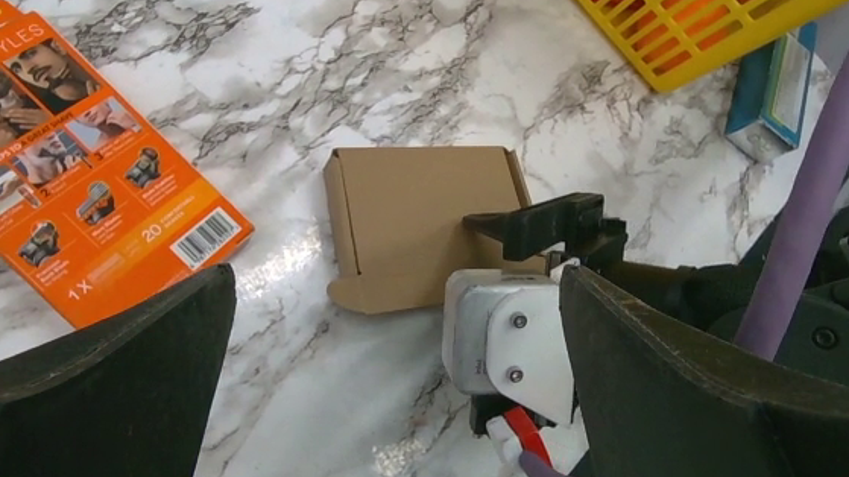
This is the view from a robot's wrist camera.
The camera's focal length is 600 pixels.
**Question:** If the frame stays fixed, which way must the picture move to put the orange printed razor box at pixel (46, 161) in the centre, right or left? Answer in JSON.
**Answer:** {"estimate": "right"}

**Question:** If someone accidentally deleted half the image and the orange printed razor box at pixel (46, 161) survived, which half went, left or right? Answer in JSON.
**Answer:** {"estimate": "right"}

